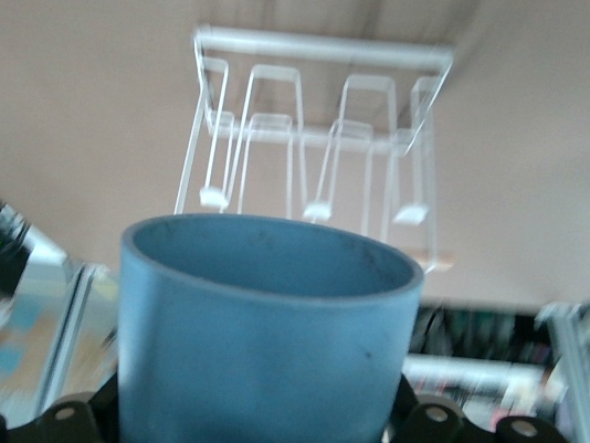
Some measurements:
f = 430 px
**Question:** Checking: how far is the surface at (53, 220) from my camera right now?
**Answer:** 78.4 cm

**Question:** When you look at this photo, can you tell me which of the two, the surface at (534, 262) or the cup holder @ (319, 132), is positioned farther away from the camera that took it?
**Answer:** The surface at (534, 262)

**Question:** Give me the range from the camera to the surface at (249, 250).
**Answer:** 14.8 cm

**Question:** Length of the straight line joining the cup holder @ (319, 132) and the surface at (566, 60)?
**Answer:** 24.2 cm

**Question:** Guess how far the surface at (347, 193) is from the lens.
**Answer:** 61.1 cm

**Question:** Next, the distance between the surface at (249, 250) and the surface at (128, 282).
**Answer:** 5.9 cm

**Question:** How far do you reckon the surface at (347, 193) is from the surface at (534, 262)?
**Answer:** 41.3 cm

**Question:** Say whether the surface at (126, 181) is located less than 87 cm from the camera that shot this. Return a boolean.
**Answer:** True

